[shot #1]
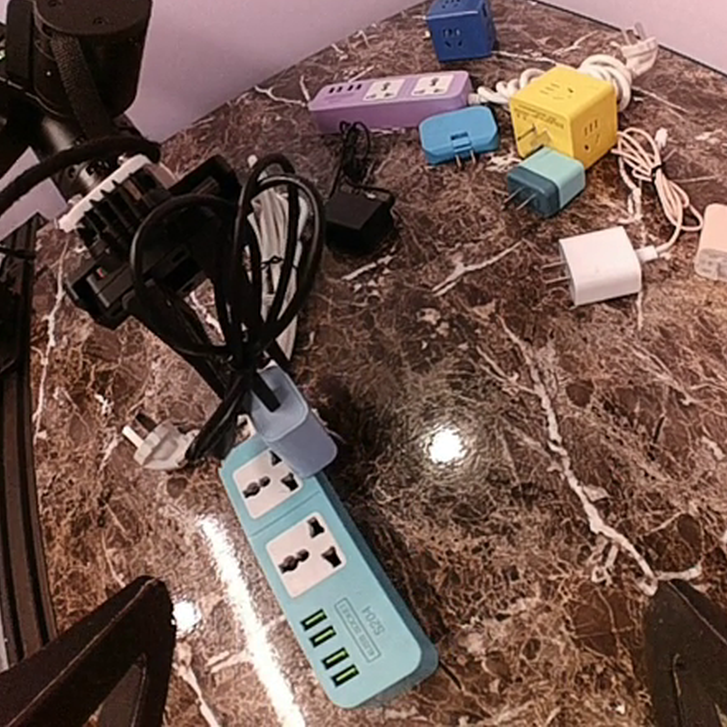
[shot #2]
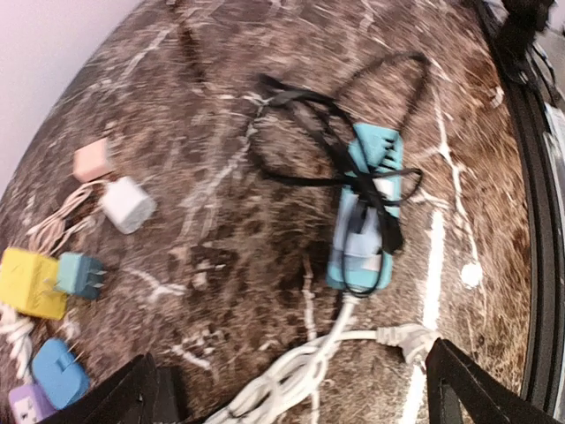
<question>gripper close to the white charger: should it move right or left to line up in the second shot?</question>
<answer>Left</answer>
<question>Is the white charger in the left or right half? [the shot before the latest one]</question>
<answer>Right</answer>
